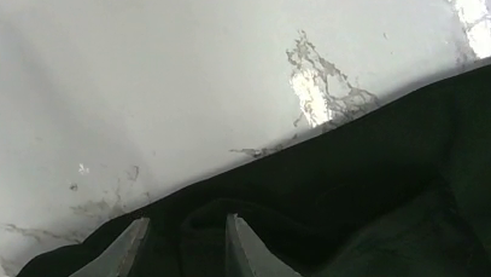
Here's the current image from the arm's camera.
**Question:** Operator check: the black cloth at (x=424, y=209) left or right of TCP?
**Answer:** right

**Question:** The black cloth: how far in front of the fingers, along the direction the hand points?
**Answer:** 0.025 m

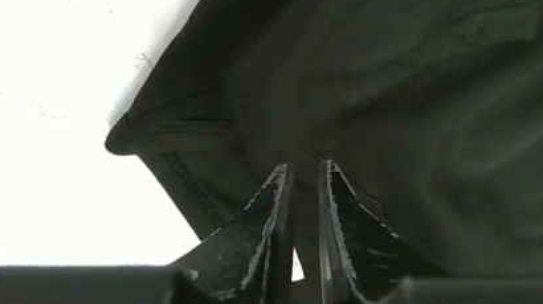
**Question:** Operator check: the black cloth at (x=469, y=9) left or right of TCP?
**Answer:** right

**Question:** The black cloth: how far in front of the fingers, along the direction the hand points?
**Answer:** 0.093 m

